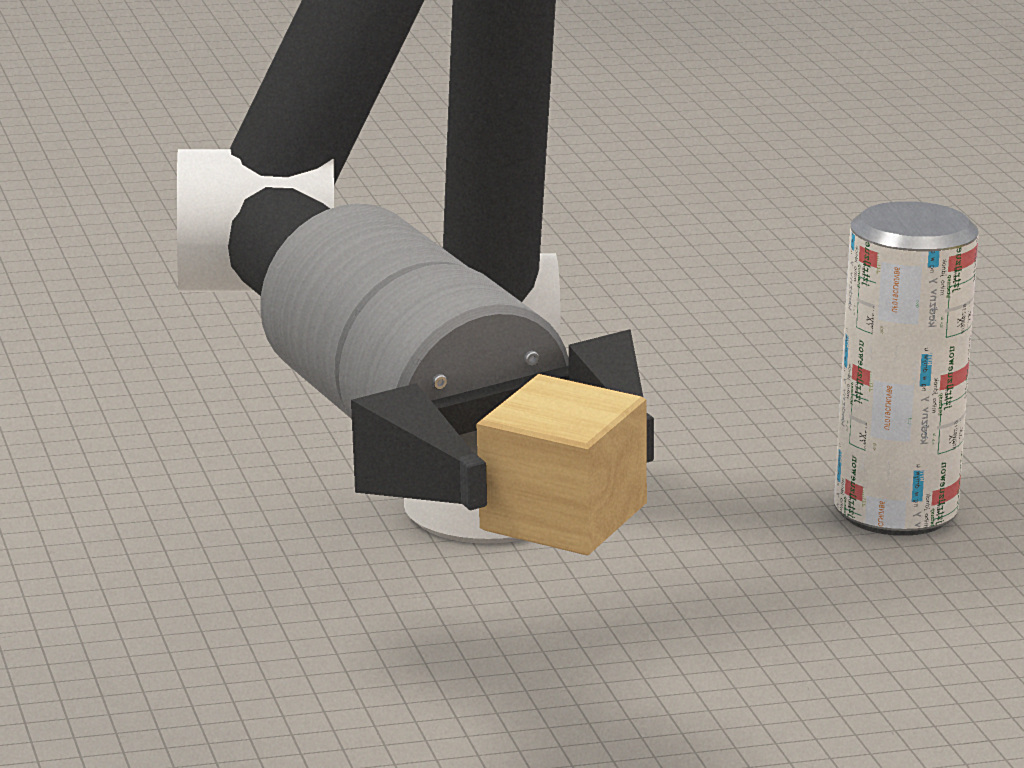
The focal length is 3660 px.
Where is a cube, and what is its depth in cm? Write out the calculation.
Pixel: (563, 463)
Edges: (544, 544), (579, 383)
Size in the image = √((579 − 544)² + (544 − 383)²) = 165 px
Real size ≈ 5.3 cm
Depth = focal length × real size ÷ size in the image = 3660 × 5.3 ÷ 165 = 117.6 cm
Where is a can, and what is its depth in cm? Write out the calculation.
Pixel: (905, 367)
Edges: (892, 534), (916, 202)
Size in the image = √((916 − 892)² + (534 − 202)²) = 333 px
Real size ≈ 14.0 cm
Depth = focal length × real size ÷ size in the image = 3660 × 14.0 ÷ 333 = 153.9 cm
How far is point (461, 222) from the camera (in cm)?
147.6
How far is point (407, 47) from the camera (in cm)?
221.0
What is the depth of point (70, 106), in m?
2.09
